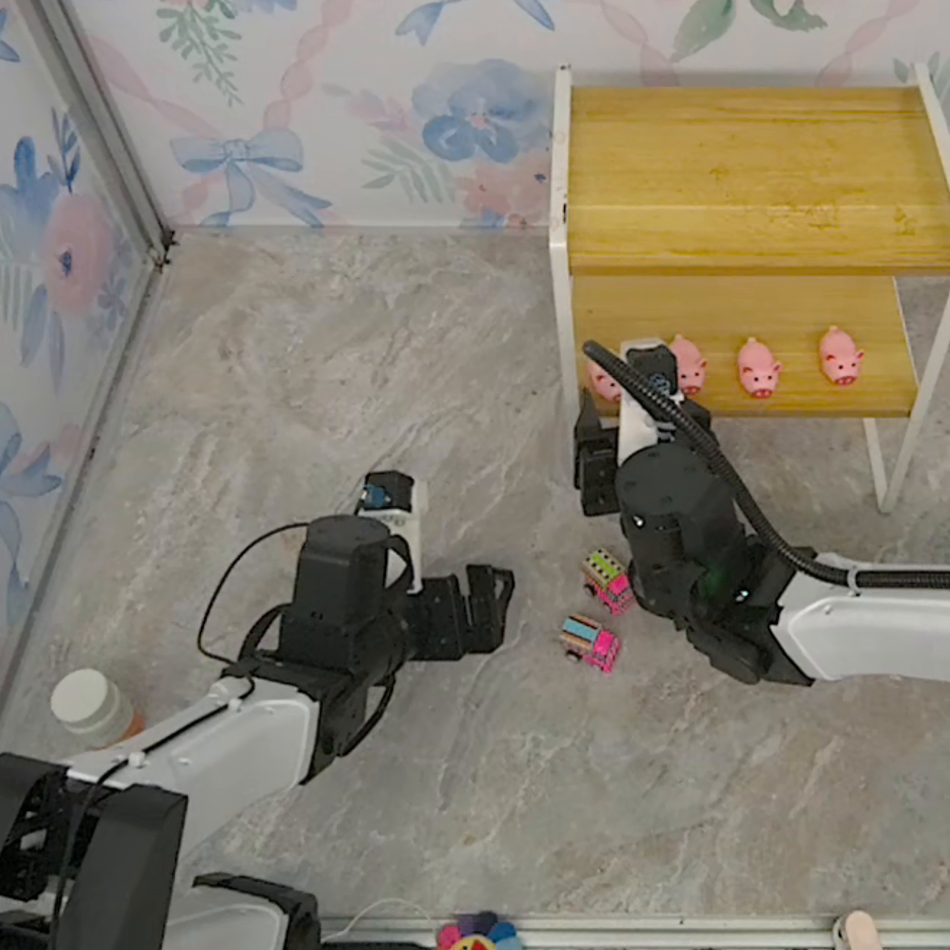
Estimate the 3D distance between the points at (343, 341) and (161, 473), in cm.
22.0
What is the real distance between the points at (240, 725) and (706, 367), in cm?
45.0
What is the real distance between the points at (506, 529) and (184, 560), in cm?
29.1
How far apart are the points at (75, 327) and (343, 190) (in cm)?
31.4
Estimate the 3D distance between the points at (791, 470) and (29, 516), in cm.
72.1
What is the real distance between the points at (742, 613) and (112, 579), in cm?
60.1
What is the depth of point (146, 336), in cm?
118.6
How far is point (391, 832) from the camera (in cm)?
83.0
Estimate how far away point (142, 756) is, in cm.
49.9
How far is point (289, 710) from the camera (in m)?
0.631
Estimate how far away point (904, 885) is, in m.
0.807
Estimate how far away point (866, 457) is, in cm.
104.0
